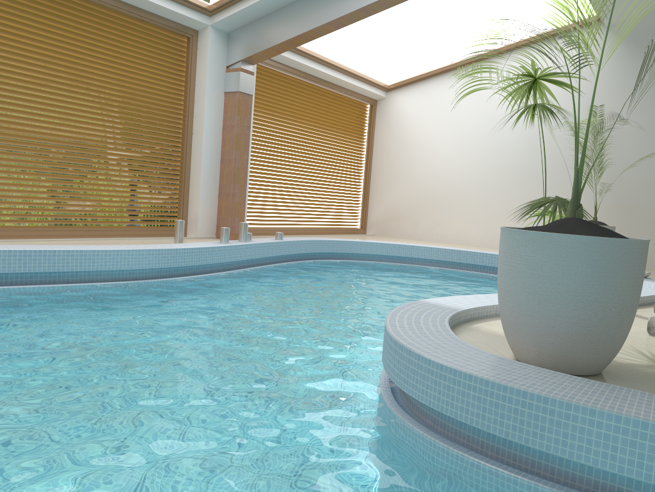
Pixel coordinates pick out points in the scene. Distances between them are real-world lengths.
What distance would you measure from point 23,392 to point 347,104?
1040 centimetres

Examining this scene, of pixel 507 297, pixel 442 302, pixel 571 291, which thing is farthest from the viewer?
pixel 442 302

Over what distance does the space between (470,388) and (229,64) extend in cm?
728

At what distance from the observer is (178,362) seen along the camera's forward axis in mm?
3189

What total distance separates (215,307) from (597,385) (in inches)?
129

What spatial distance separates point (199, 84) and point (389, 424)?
687 cm

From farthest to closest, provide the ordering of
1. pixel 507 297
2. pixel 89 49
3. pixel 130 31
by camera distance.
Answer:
pixel 130 31, pixel 89 49, pixel 507 297

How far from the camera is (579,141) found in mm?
9447

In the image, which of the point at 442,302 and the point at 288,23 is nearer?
the point at 442,302

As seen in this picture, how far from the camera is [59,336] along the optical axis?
11.6 ft

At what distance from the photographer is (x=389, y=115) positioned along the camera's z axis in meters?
12.5

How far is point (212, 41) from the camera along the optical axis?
8.19 metres

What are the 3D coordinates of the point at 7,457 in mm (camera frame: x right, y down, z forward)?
(-1108, 731, 1962)

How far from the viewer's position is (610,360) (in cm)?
259

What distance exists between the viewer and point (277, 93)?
10.2m

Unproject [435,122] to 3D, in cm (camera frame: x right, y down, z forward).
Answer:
(228, -260, 1191)

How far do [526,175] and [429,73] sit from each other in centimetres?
295

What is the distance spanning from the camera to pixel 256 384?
2.91 m

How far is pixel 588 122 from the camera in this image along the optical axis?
8.64ft

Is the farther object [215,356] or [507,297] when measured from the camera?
[215,356]

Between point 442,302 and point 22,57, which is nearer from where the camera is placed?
point 442,302

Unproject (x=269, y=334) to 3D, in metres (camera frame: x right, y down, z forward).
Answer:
(-0.41, 0.62, 3.98)

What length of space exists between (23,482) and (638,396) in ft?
7.04
